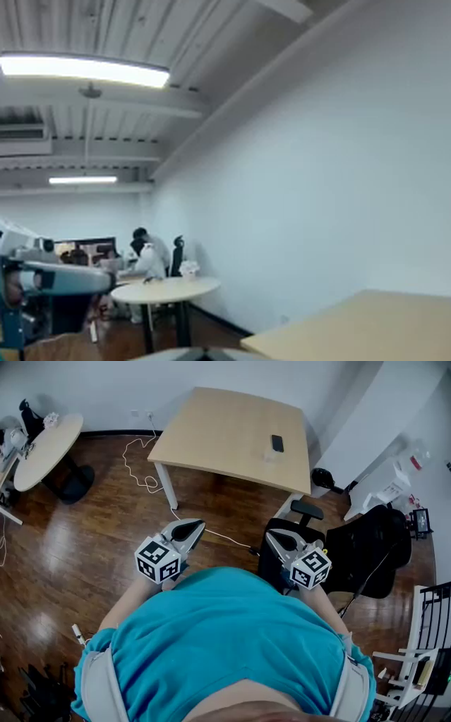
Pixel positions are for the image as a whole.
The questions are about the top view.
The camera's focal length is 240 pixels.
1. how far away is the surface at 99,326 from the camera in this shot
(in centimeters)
The surface at 99,326 sits about 257.6 cm away.
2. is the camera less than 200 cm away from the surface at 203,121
no
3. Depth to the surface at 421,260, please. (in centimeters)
Depth: 100.8 cm.
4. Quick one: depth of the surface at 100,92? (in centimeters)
I'd say 176.9 cm.
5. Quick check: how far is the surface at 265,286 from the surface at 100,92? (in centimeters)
Just about 216.9 cm.
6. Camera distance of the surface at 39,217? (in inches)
About 161.0 in.
